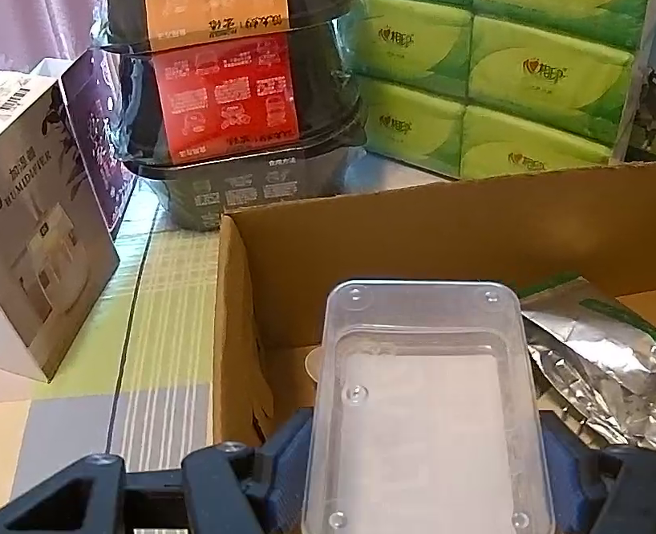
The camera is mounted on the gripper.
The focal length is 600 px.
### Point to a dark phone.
not found

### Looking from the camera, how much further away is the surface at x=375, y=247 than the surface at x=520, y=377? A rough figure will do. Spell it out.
nine inches

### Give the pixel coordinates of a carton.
x=472, y=223

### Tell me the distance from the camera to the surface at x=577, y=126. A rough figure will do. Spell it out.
seventeen inches

